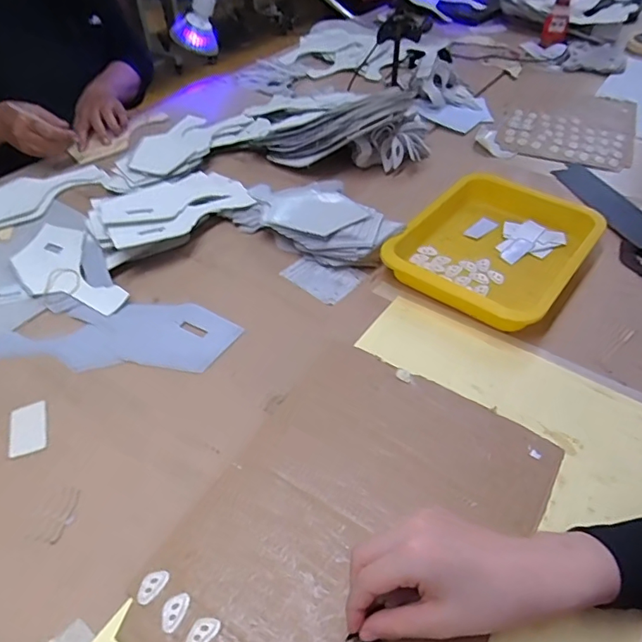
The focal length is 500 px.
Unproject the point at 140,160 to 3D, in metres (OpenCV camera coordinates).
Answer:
(-0.270, -0.240, 0.749)

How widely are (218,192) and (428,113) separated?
0.506 m

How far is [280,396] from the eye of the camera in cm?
49.3

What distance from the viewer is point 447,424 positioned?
1.527ft

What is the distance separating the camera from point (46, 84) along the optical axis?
912 mm

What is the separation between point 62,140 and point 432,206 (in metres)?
0.565

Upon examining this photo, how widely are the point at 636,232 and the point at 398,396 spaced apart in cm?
42.9

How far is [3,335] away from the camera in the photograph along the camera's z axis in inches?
21.65

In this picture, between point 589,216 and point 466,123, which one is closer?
point 589,216

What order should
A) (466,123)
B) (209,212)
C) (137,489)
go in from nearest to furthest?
1. (137,489)
2. (209,212)
3. (466,123)

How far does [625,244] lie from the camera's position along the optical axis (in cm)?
65.0

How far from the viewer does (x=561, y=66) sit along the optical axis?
120.3cm

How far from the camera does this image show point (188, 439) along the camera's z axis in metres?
0.455

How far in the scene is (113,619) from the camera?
0.362 meters

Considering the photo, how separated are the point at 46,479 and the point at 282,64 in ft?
3.415

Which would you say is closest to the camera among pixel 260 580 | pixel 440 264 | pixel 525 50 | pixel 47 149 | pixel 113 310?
pixel 260 580

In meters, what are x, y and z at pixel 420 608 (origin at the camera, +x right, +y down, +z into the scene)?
(0.062, 0.178, 0.311)

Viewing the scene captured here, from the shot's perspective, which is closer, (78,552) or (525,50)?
(78,552)

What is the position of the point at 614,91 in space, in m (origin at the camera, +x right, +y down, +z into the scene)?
(0.634, -0.496, 1.082)

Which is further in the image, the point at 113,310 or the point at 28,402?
the point at 113,310

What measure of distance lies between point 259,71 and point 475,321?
0.844m

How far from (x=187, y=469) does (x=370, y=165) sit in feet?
1.824

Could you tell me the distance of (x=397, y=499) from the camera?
41.4cm
